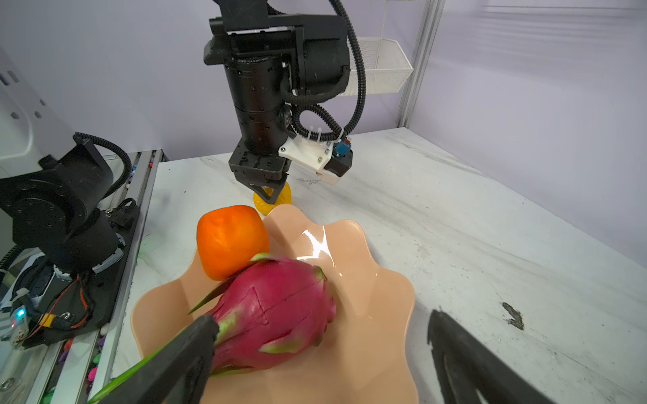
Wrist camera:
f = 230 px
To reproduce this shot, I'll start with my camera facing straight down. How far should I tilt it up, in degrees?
51
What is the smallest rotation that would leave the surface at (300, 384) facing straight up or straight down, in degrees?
16
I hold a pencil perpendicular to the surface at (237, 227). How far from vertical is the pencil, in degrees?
29
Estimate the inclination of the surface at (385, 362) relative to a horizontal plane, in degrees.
50
